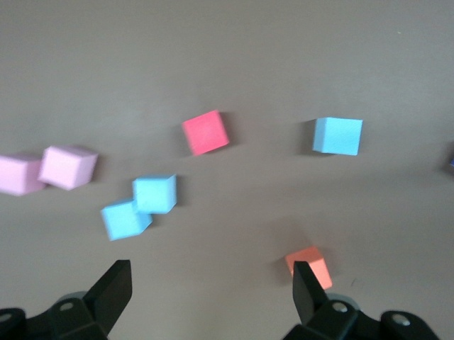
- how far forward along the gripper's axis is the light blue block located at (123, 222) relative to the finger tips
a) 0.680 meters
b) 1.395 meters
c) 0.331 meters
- c
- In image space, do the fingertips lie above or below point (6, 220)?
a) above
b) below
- b
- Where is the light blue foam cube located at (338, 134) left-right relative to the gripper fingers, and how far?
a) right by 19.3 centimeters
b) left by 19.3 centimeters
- a
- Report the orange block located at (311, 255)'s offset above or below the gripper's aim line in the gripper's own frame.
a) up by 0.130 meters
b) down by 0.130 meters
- b
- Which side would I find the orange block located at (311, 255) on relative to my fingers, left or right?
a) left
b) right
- b
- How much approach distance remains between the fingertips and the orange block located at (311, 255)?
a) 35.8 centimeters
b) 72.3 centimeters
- a
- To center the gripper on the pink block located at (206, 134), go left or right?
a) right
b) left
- b
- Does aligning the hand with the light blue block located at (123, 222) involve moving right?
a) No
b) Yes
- a
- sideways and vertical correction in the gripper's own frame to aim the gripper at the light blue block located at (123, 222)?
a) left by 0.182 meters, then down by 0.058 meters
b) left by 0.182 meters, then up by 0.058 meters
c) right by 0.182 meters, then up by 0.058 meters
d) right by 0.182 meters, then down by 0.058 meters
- a
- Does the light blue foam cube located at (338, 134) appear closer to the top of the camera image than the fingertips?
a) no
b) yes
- b
